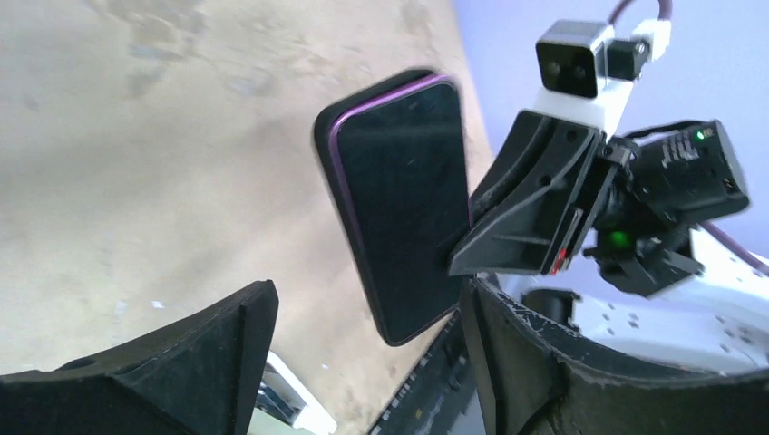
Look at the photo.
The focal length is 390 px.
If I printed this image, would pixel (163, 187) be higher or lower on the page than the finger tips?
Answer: In the image, pixel (163, 187) appears higher than the finger tips.
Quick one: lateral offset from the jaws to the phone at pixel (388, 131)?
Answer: I'd say 0.7 cm right.
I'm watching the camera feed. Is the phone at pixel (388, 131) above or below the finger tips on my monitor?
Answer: The phone at pixel (388, 131) appears above the finger tips in the image.
